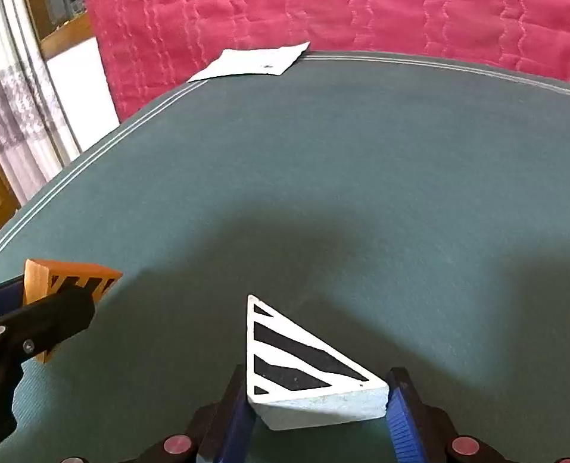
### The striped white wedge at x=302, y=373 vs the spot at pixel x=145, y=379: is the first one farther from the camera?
no

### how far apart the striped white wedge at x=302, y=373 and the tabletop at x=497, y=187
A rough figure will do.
around 17 cm

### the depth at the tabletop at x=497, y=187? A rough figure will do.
around 19 cm

